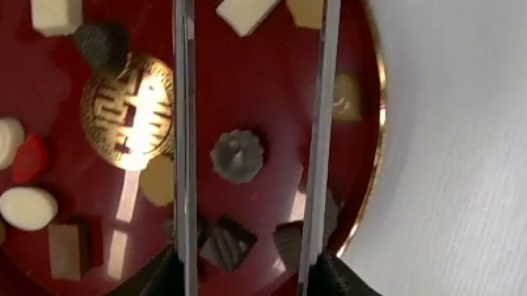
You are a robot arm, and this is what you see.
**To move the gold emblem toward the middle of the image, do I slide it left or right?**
right

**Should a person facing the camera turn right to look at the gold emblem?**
yes

